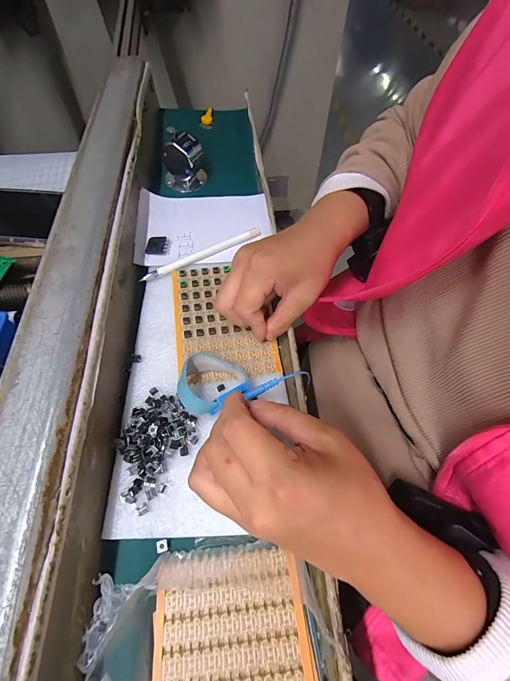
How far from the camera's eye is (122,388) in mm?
256

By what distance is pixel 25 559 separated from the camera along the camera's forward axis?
0.496 ft

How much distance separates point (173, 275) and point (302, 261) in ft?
0.452

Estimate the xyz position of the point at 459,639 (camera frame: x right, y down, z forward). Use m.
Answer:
(0.100, 0.147, 0.153)

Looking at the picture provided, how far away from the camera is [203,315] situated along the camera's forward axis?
0.285m

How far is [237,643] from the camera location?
0.575 feet

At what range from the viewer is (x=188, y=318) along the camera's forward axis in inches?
11.02

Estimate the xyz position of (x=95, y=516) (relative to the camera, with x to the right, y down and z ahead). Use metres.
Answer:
(-0.102, 0.113, 0.200)

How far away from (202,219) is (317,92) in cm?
88.6

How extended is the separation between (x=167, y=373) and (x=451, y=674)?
9.46 inches

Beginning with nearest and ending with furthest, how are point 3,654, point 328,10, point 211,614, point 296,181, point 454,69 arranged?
point 3,654 → point 211,614 → point 454,69 → point 328,10 → point 296,181

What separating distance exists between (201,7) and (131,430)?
1.010 metres

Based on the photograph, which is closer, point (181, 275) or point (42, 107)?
point (181, 275)

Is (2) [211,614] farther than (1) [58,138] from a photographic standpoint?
No

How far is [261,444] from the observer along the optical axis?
0.153 m

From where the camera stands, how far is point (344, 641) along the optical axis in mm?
169

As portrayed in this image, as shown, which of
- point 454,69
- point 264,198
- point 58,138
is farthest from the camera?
point 58,138

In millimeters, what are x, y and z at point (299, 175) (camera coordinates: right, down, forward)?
(166, -613, 1156)

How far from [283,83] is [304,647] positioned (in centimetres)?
115.3

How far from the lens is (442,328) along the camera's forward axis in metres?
0.196

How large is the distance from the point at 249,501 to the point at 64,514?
0.337 ft

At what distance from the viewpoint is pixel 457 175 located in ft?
0.609

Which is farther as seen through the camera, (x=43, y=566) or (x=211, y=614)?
(x=211, y=614)
